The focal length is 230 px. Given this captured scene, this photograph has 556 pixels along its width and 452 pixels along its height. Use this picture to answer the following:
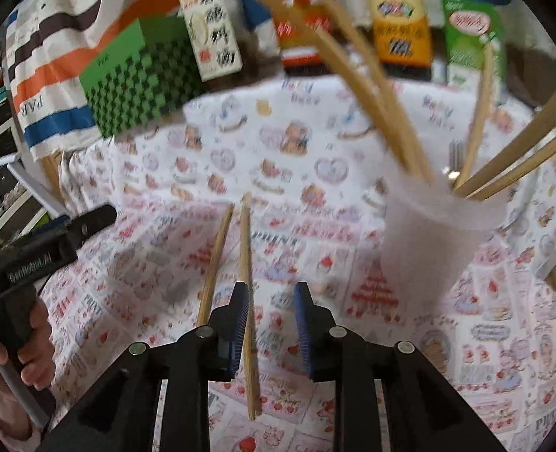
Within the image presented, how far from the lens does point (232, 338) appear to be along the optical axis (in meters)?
0.078

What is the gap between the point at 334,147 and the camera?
21.5cm

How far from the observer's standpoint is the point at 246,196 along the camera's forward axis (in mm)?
297

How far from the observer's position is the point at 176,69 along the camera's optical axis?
0.203m

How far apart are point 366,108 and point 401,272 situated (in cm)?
12.1

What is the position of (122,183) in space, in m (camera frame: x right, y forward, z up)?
(-0.299, 0.358, 0.084)

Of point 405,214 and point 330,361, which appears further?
point 405,214

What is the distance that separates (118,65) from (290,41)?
0.679ft

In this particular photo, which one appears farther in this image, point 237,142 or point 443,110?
point 237,142

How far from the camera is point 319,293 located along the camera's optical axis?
0.588 ft

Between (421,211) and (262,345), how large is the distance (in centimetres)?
13.9

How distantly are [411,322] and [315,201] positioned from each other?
0.572 feet

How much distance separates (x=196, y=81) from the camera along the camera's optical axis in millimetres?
237

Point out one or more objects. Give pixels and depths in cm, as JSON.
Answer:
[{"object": "cup", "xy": [432, 240], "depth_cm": 11.0}]

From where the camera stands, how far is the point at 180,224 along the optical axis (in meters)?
0.292

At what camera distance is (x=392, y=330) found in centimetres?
14.0

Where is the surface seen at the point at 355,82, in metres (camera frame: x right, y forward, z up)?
(0.036, 0.083, 0.065)
